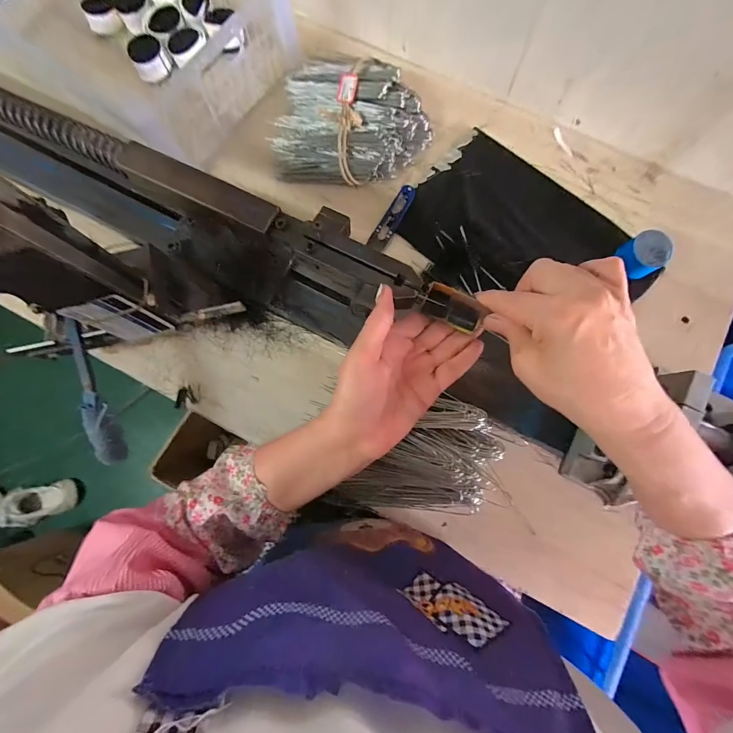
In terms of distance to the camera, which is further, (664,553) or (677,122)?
(677,122)

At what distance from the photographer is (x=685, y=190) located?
1.519ft

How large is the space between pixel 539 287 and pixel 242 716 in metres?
0.284

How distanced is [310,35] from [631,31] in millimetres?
416

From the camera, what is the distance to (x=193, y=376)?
0.446 meters

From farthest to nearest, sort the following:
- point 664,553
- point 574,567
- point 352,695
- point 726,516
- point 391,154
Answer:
point 391,154, point 574,567, point 664,553, point 726,516, point 352,695

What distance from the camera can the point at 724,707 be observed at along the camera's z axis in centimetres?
21.5

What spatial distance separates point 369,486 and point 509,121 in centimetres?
54.3

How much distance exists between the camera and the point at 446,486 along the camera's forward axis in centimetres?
38.3

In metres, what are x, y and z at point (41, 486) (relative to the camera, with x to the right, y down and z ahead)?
(-0.990, 0.365, 1.040)

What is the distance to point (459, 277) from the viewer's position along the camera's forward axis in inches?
17.63

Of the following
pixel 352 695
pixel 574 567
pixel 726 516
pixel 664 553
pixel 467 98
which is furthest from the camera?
pixel 467 98

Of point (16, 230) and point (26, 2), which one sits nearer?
point (16, 230)

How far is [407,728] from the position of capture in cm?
15.1

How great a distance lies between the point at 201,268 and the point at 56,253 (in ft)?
0.621

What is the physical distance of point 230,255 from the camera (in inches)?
16.32

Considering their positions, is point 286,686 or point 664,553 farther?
point 664,553

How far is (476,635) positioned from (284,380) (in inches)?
12.77

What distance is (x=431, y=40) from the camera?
492 millimetres

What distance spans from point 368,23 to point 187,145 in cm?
31.9

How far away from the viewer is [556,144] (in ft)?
1.592

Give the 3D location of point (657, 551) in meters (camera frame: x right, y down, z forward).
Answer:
(0.189, 0.120, 0.222)

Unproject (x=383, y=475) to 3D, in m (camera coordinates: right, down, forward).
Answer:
(0.018, 0.120, 0.378)
